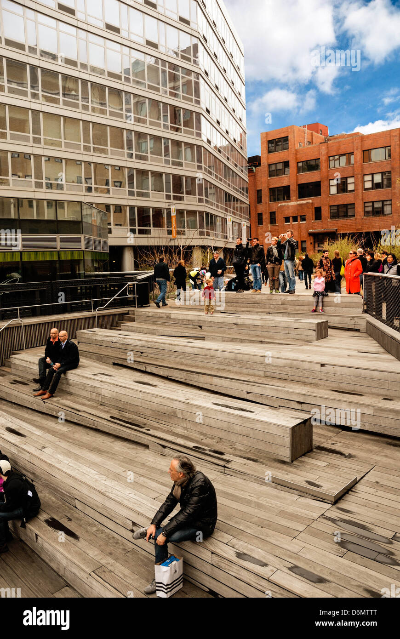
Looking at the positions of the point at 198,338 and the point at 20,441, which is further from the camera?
the point at 198,338

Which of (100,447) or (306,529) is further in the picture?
(100,447)

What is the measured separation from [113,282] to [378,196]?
39.6m

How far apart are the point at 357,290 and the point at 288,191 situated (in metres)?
43.8

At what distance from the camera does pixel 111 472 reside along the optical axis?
250 inches

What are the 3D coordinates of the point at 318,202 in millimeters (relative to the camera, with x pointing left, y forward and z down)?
(-13857, 51906, -13696)

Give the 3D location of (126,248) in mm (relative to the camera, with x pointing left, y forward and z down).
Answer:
(5502, 33062, -5262)

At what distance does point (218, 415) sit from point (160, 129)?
31.5 m

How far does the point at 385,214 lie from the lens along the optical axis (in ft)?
155

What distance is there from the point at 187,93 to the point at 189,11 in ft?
20.8

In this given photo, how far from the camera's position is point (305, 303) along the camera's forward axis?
13.1 m

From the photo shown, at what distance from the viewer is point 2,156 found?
86.1ft

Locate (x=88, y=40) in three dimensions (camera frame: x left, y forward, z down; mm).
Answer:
(7499, 29828, -18787)

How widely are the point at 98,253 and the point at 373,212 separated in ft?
123

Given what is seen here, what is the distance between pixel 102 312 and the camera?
624 inches

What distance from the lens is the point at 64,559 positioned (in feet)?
16.6

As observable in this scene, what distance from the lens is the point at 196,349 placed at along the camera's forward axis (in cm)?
1035

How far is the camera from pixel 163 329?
13820 millimetres

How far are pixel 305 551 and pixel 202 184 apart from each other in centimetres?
3536

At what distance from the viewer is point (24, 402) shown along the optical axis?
1045 centimetres
